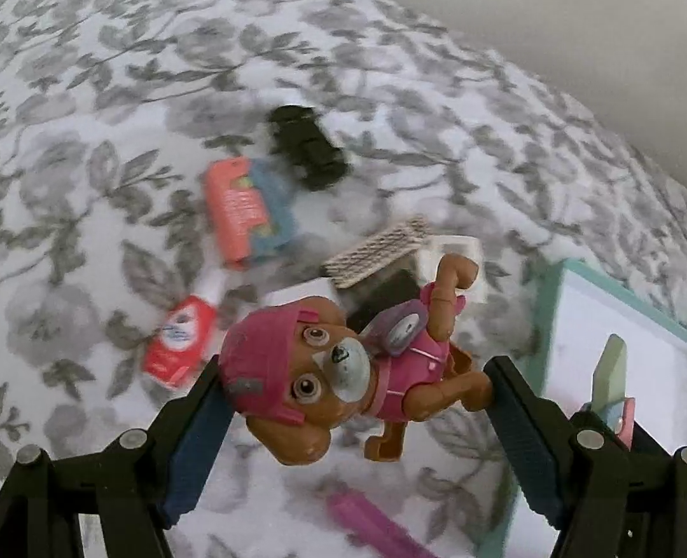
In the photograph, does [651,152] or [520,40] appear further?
[651,152]

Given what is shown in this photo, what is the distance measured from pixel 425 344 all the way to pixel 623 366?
0.431ft

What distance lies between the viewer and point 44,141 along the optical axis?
0.744 feet

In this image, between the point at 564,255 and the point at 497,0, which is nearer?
the point at 564,255

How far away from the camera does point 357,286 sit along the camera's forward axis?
0.799 ft

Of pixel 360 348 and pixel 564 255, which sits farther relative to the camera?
pixel 564 255

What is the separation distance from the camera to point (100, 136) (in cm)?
24.2

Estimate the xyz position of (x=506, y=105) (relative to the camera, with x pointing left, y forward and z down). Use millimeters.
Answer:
(-171, 358, -182)

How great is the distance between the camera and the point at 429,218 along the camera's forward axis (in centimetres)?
28.3

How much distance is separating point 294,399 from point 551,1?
20.48 inches

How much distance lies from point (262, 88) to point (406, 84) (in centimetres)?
13.9

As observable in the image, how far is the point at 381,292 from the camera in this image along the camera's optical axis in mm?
210

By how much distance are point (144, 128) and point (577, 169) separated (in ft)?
1.353

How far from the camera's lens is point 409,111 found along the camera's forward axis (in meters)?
0.311

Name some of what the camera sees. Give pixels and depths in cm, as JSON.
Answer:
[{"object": "pink outfit", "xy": [416, 365], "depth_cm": 10.3}, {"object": "red tube", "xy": [182, 337], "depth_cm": 19.6}, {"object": "black toy car", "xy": [306, 146], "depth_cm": 25.1}]

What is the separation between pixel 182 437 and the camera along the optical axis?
7.5 centimetres

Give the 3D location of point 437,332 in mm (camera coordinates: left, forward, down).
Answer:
(-26, 106, 15)

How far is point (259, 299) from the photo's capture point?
0.767 ft
